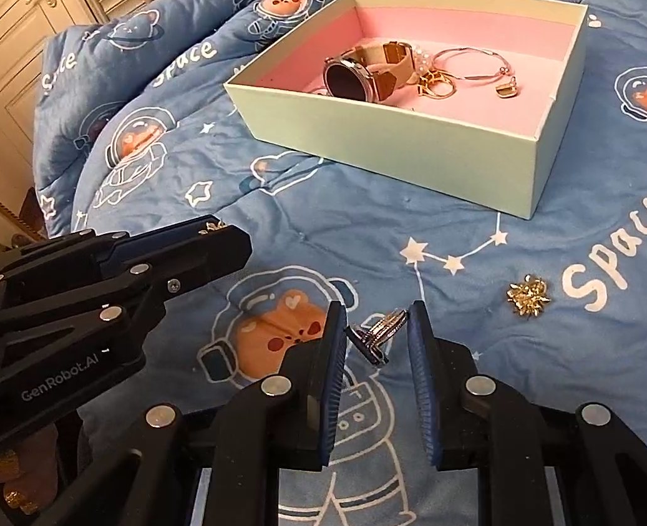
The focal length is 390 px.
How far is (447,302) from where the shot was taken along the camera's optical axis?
152mm

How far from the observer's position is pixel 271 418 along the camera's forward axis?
0.077m

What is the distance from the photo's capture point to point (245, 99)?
0.226 meters

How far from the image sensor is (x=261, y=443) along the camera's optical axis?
68mm

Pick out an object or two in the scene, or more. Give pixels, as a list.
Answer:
- silver ring (379,332)

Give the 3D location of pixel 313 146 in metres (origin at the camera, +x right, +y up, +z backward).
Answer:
(-0.007, 0.069, -0.223)

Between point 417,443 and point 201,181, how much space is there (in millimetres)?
208

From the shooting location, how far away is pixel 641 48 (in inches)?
7.10

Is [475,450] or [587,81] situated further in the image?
[587,81]

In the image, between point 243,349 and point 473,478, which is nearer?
point 473,478

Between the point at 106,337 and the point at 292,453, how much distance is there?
0.189ft

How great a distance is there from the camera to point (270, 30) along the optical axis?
32.1 cm

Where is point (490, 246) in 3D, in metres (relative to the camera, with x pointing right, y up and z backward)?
(0.073, 0.006, -0.157)

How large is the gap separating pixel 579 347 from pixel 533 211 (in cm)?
6.7

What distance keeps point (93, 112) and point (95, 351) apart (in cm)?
33.9

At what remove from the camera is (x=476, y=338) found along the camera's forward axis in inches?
5.48

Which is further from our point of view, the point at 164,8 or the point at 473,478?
the point at 164,8

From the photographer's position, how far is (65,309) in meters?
0.098
